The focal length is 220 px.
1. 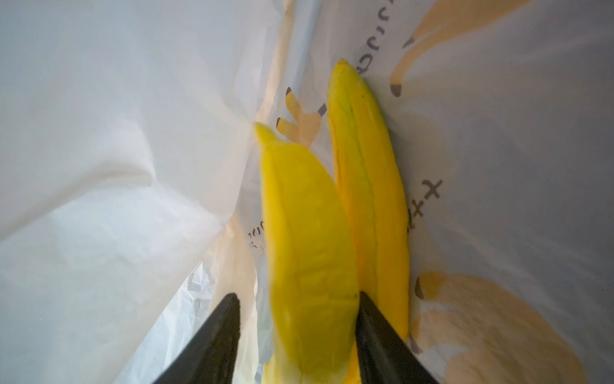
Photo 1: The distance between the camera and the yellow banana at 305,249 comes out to 7.8 cm.
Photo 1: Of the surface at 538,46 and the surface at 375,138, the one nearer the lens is the surface at 538,46.
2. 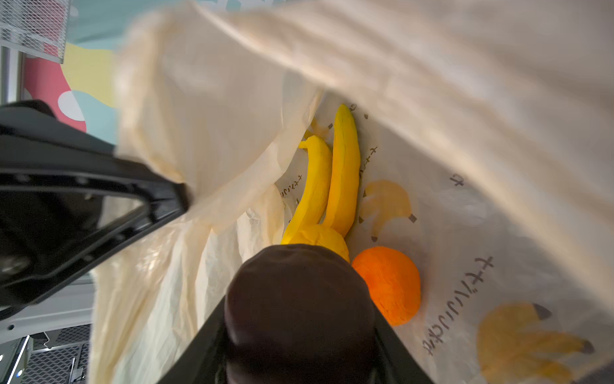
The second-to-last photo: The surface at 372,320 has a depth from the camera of 8.1 cm.
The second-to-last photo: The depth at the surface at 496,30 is 7.4 cm.
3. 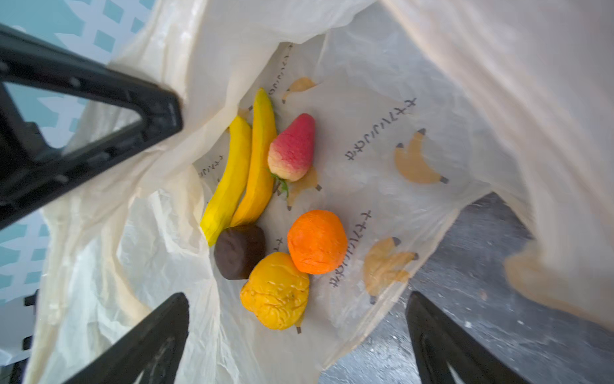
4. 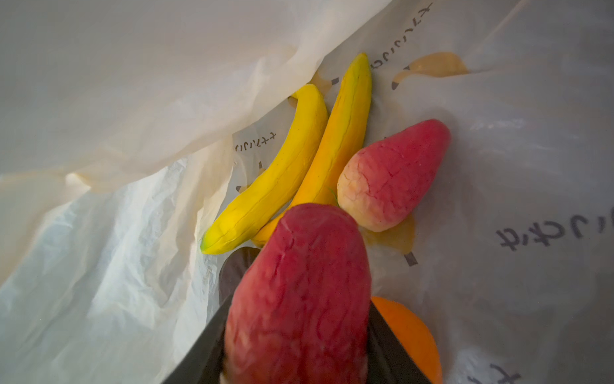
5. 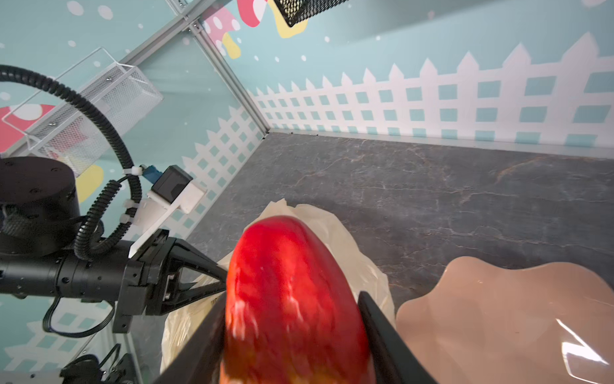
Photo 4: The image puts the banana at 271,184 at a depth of 18.2 cm.
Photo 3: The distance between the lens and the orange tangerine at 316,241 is 21.3 cm.
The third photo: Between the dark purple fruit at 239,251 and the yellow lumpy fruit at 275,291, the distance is 6.4 cm.
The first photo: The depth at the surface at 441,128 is 9.2 cm.
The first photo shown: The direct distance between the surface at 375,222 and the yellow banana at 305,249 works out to 3.4 cm.
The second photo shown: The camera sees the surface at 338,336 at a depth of 6.7 cm.
